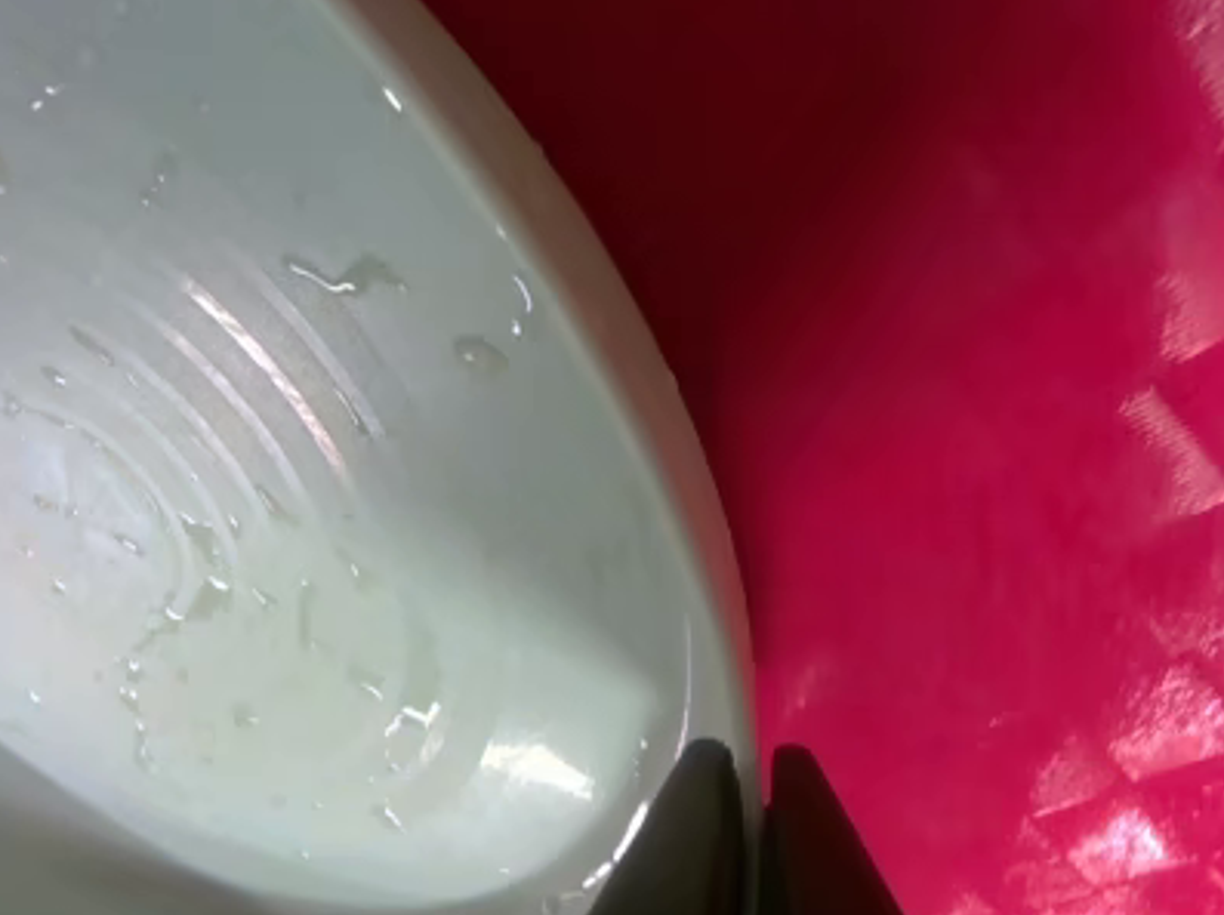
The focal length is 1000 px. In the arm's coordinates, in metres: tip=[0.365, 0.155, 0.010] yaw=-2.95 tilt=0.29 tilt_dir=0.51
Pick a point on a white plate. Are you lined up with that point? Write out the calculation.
White plate: pixel (294, 660)
Going straight down, the gripper lands at: (790, 664)
Gap right in the image ≈ -0.061 m
Gap up in the image ≈ -0.009 m
Image right, in the arm's axes = (cos(yaw), sin(yaw)) = (cos(-2.95), sin(-2.95)) = (-0.982, -0.190)
Image up, in the arm's axes = (-sin(yaw), cos(yaw)) = (0.190, -0.982)
Move = gap right · image right + gap up · image up = -0.061 · (-0.982, -0.190) + (-0.009) · (0.190, -0.982) = (0.058, 0.020) m
Goal = tip + move = (0.365, 0.155) + (0.058, 0.020) = (0.423, 0.175) m
Length of the move = √(0.058² + 0.020²) = 0.061 m
Lined up (within 0.02 m)? 0.061 ≥ 0.02, so no
